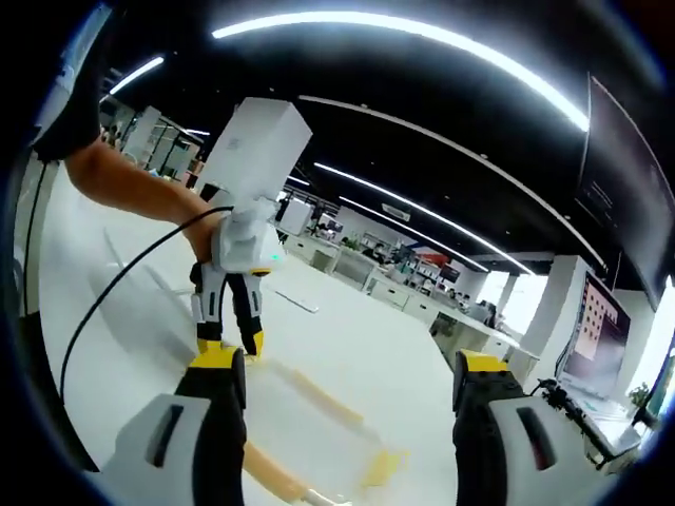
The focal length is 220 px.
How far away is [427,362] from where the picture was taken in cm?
58.4

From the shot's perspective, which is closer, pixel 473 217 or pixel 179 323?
pixel 179 323

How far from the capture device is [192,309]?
196 millimetres

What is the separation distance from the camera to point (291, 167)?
3753mm

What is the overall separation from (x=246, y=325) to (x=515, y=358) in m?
4.213

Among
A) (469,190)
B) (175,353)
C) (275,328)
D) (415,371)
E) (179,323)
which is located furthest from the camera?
(469,190)

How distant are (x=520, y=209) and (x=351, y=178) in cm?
365.7

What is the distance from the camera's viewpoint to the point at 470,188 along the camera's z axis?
3198 mm

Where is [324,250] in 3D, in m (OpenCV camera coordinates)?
(-0.326, -0.095, 2.818)

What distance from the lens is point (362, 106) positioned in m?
2.460

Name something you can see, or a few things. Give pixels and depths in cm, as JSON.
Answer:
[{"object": "latch strip", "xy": [316, 395], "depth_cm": 26.3}]

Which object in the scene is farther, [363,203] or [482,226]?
[363,203]

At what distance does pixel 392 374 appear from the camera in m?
0.426

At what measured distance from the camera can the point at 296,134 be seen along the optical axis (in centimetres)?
339.3

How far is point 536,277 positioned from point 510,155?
3.441 metres

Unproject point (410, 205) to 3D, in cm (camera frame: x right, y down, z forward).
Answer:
(132.8, -115.6, 466.4)

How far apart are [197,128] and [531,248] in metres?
8.081

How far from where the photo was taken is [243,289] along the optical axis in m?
0.263
